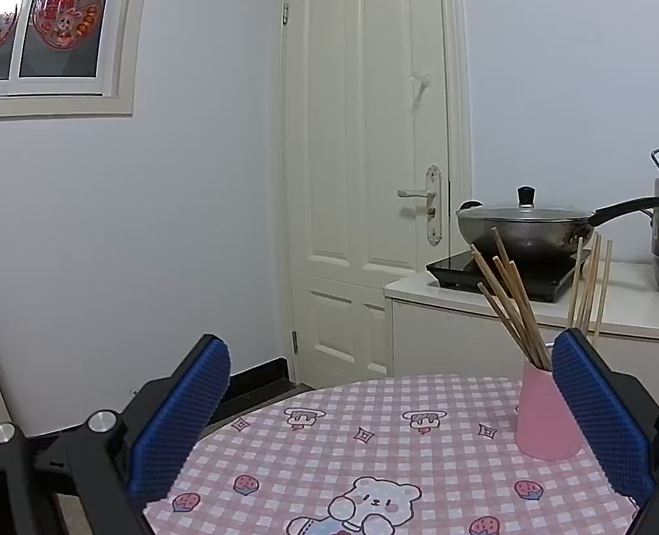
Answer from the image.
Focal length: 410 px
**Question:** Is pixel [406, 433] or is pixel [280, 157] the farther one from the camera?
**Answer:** Of pixel [406, 433] and pixel [280, 157], the more remote from the camera is pixel [280, 157].

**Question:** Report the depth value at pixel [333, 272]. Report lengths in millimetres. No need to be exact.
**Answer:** Pixel [333, 272] lies at roughly 1666 millimetres from the camera.

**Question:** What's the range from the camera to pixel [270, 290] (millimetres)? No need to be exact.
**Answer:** The scene depth at pixel [270, 290] is 1931 millimetres.

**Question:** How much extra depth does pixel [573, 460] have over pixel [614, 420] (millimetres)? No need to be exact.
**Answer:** In this image, pixel [573, 460] is behind pixel [614, 420] by roughly 271 millimetres.

